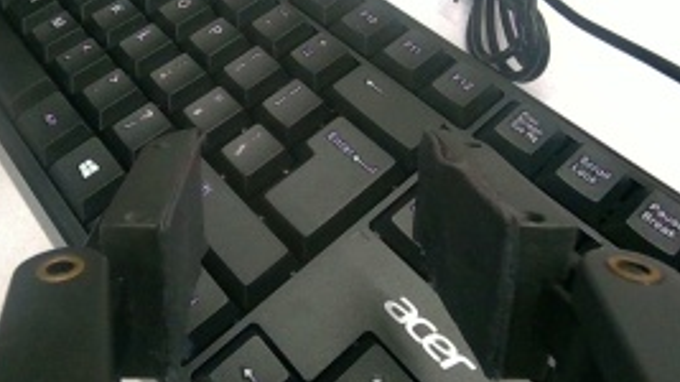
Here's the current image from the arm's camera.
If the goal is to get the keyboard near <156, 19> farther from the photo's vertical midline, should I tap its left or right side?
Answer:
right
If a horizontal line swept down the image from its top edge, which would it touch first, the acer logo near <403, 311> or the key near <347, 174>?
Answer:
the key
